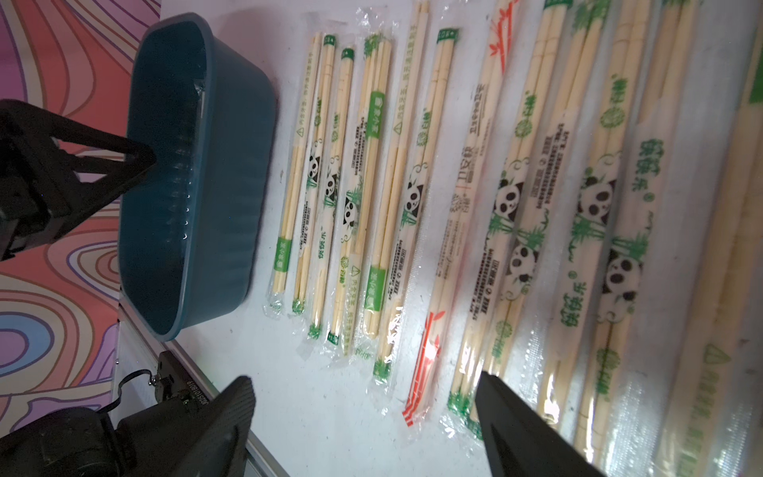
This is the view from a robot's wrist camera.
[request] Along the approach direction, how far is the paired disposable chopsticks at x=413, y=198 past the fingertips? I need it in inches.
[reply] 3.7 inches
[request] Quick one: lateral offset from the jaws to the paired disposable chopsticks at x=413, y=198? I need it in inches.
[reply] right by 1.0 inches
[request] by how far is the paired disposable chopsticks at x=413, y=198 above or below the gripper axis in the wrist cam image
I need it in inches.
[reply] up by 1.4 inches
